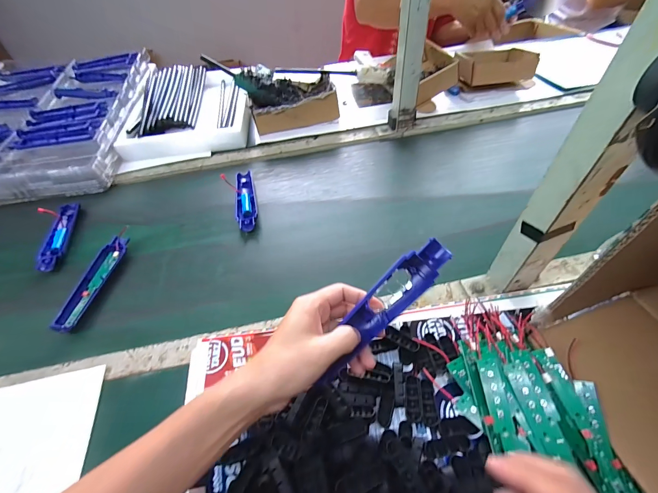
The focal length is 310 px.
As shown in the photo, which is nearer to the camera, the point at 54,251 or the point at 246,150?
the point at 54,251

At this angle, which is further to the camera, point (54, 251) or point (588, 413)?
point (54, 251)

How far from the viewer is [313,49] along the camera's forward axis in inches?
76.92

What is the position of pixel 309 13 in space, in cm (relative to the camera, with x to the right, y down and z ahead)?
(-11.9, -140.0, 184.9)

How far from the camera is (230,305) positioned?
1.621 feet

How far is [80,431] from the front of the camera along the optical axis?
357 mm

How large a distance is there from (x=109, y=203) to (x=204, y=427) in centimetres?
59.7

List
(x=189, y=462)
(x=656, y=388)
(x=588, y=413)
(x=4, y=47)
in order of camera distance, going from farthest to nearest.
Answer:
(x=4, y=47) → (x=656, y=388) → (x=588, y=413) → (x=189, y=462)

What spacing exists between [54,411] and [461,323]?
51.1 cm

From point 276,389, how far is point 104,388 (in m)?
0.28

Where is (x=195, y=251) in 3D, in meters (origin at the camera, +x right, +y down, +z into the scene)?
(-0.229, 0.009, 0.530)

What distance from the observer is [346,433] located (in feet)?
1.03

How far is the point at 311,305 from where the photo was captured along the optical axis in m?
0.28

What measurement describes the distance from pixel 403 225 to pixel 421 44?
0.35 m

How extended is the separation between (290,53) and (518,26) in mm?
1281

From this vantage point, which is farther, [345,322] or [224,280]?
[224,280]

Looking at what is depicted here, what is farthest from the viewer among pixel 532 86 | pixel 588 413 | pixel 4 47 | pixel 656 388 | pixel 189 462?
pixel 4 47

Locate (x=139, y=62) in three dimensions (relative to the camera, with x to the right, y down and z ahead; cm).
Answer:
(-57.3, -55.6, 92.9)

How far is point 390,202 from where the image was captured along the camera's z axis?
584mm

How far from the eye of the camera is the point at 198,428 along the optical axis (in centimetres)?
23.5

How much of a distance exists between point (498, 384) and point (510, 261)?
15.6 cm

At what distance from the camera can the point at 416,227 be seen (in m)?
0.54

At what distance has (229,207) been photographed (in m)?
0.59
